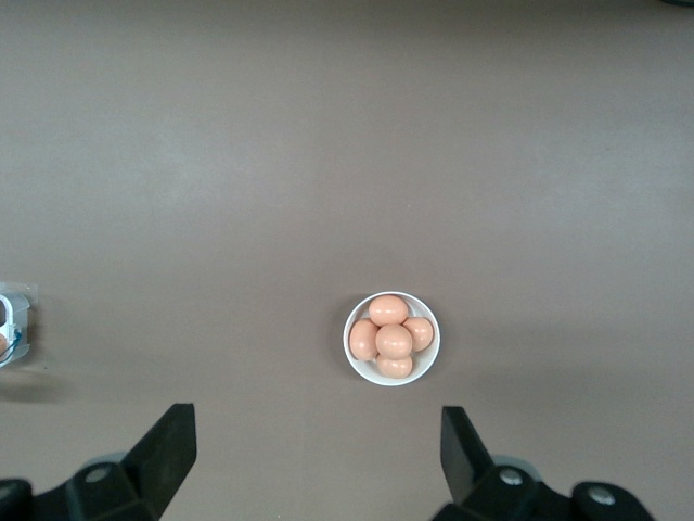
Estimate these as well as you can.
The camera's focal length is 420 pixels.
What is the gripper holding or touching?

Nothing

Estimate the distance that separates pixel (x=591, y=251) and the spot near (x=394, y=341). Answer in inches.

11.6

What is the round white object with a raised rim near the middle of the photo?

A bowl

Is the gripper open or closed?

Open

